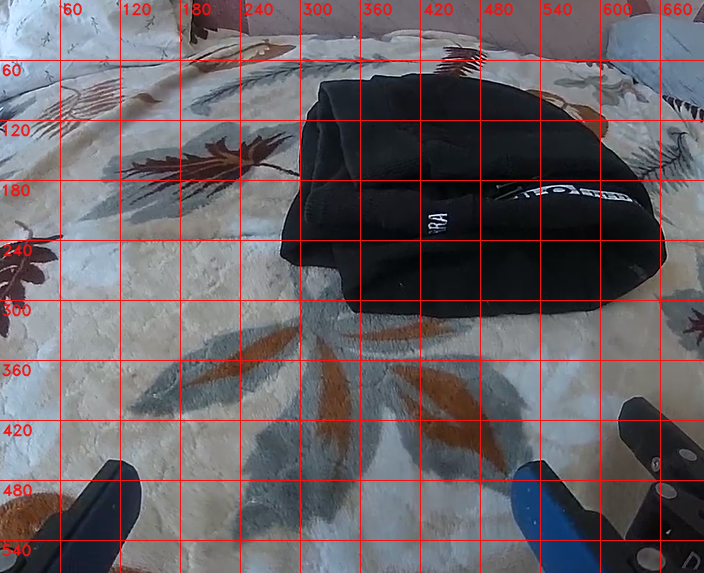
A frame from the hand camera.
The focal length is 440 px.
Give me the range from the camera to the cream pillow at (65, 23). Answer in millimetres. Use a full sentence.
The cream pillow at (65, 23) appears at a camera distance of 406 millimeters.

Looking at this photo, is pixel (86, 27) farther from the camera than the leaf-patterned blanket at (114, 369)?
Yes.

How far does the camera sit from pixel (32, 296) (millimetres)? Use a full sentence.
Pixel (32, 296) lies at roughly 191 millimeters from the camera.

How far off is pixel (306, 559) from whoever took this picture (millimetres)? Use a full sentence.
From where the picture was taken, pixel (306, 559) is about 121 millimeters away.

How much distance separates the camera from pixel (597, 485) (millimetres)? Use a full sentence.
Pixel (597, 485) lies at roughly 139 millimeters from the camera.

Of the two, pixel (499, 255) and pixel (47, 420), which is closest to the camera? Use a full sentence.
Of the two, pixel (499, 255) and pixel (47, 420), the one nearest the camera is pixel (47, 420).

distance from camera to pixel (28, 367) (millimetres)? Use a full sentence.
From the viewpoint of this photo, pixel (28, 367) is 162 millimeters away.

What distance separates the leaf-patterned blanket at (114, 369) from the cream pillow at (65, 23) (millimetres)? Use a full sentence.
The distance of the leaf-patterned blanket at (114, 369) from the cream pillow at (65, 23) is about 524 millimeters.

